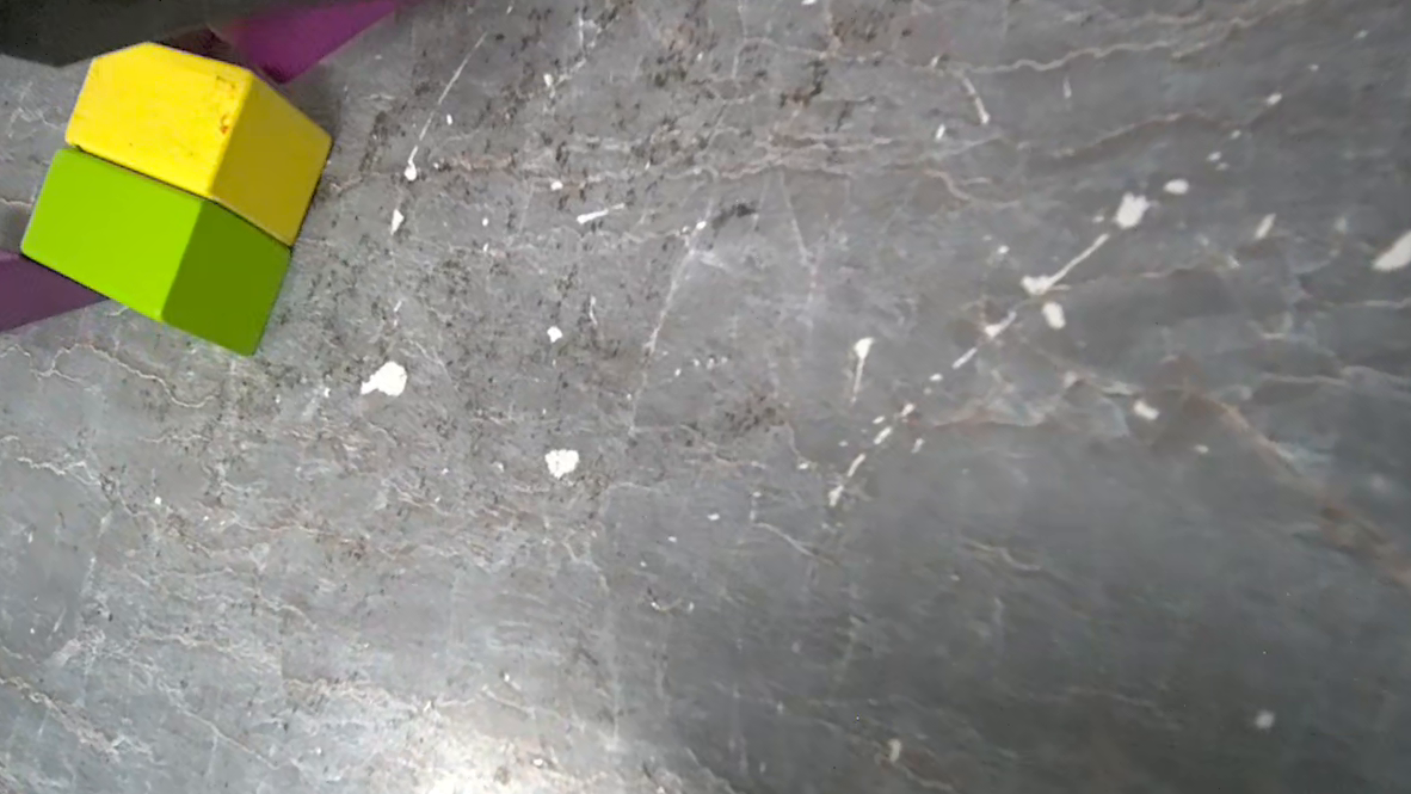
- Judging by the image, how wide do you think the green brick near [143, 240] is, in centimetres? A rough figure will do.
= 3
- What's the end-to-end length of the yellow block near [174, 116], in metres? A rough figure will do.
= 0.06
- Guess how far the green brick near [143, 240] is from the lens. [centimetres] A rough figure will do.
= 19
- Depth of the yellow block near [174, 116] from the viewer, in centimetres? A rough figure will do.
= 19
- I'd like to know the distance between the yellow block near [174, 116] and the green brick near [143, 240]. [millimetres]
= 29
